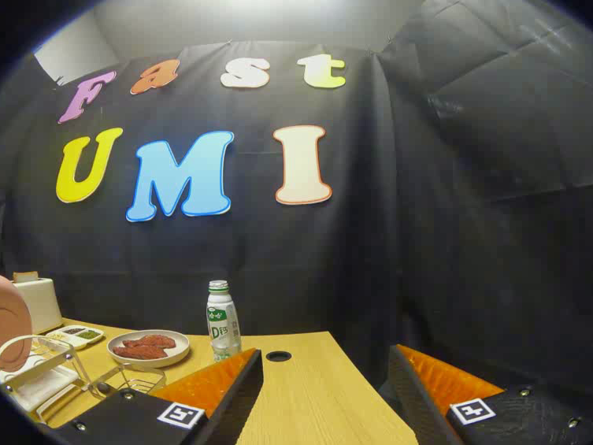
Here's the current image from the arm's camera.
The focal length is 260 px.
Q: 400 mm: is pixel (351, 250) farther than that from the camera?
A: Yep.
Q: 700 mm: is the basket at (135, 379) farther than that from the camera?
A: Nope.
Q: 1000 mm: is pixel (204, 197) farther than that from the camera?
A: Nope.
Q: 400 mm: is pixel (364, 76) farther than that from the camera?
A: Yep.
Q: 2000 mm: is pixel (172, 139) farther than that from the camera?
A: Nope.
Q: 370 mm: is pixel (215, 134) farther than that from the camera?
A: Yep.
